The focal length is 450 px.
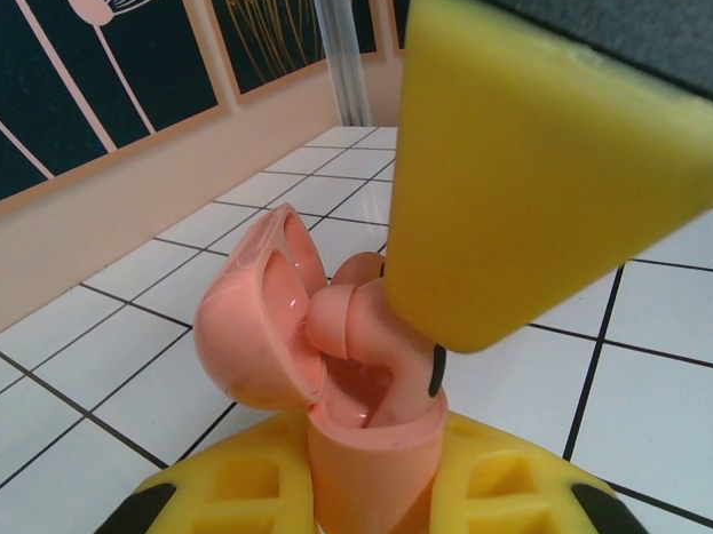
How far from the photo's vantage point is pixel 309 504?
0.061 m

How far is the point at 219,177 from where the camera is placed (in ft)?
2.066

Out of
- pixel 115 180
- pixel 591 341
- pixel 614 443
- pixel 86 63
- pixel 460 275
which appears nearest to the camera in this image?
pixel 460 275

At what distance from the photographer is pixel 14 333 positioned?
1.428ft

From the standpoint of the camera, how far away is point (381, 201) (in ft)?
1.721

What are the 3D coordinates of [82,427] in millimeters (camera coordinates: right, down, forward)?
(-193, 113, 315)

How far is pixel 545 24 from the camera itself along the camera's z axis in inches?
1.55

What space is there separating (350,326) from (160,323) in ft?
1.254

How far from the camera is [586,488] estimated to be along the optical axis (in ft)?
0.203

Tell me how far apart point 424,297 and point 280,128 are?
70.3 cm

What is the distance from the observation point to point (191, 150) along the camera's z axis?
1.928ft

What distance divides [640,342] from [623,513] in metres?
0.270

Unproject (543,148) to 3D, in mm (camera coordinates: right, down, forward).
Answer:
(17, -11, 42)

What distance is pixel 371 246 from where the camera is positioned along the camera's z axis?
44.5 centimetres

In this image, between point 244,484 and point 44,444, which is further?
point 44,444

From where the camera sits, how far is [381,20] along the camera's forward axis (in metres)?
0.729

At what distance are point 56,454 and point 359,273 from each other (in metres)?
0.321

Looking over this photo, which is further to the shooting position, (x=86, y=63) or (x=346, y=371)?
(x=86, y=63)

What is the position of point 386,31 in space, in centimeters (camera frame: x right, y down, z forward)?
(4.8, -38.3, 73.5)

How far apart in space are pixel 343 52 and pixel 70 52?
44.1 cm

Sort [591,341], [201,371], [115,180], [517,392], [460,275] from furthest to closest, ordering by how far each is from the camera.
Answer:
[115,180] → [201,371] → [591,341] → [517,392] → [460,275]

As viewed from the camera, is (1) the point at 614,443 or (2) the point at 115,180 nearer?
(1) the point at 614,443

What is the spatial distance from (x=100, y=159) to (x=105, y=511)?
379 mm
